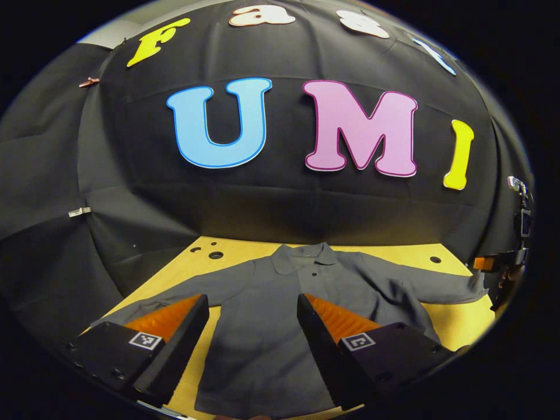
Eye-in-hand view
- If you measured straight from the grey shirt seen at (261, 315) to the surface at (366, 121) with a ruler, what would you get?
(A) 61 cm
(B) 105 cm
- A
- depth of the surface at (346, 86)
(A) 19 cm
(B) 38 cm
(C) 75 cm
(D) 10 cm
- B
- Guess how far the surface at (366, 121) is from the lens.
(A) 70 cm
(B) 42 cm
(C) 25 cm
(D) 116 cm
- B
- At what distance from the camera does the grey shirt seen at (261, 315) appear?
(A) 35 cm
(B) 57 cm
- A
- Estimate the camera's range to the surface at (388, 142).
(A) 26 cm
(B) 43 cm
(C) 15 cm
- B
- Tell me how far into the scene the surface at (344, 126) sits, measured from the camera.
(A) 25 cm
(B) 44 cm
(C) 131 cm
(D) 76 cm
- B
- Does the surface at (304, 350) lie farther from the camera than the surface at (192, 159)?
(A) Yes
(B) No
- B
